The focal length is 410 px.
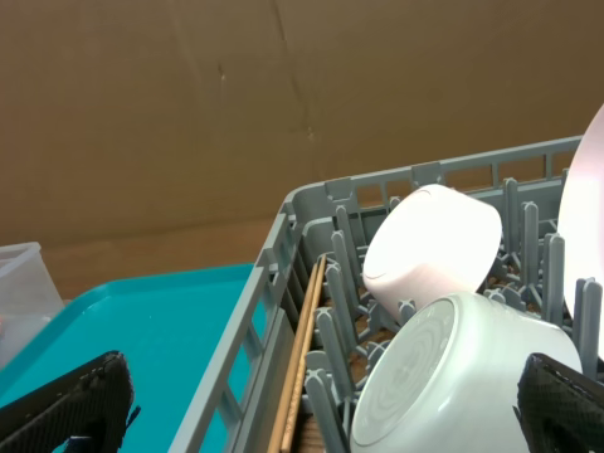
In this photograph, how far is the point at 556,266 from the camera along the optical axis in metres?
0.277

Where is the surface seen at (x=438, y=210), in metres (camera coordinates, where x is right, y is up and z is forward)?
(0.102, 0.012, 0.299)

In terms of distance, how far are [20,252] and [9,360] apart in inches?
5.01

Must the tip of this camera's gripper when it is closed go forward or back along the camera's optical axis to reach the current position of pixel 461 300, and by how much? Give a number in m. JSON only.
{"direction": "forward", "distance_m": 0.105}

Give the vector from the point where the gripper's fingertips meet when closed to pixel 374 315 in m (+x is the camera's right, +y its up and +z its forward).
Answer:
(0.058, -0.042, 0.254)

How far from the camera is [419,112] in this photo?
21.79 inches

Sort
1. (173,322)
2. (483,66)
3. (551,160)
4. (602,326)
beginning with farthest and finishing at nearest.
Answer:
(483,66) → (173,322) → (551,160) → (602,326)

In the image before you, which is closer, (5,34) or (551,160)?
(551,160)

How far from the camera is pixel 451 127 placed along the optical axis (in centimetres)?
55.3

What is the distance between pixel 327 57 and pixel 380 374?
44.6cm

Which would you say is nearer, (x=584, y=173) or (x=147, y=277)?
(x=584, y=173)

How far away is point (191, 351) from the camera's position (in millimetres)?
408

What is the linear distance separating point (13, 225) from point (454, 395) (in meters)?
0.909

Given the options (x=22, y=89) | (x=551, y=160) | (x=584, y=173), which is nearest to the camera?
(x=584, y=173)

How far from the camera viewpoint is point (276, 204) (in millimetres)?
672

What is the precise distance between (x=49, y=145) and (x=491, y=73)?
0.701 meters

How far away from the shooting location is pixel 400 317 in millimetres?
282

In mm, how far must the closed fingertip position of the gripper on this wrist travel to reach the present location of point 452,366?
94

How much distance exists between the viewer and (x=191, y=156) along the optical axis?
0.659 meters

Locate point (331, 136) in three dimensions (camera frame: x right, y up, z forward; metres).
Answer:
(0.044, 0.132, 0.596)

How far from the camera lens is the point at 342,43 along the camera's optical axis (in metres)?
0.531

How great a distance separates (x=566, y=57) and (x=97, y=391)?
596 millimetres

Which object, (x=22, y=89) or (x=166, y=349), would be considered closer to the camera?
(x=166, y=349)

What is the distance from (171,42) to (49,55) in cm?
20.4

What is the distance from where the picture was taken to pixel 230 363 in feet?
0.789

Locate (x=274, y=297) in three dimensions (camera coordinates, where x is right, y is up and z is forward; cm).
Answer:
(-2.1, -5.7, 33.2)

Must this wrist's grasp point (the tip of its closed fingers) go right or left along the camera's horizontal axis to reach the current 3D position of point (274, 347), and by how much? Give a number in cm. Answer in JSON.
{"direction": "left", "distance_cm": 2.4}
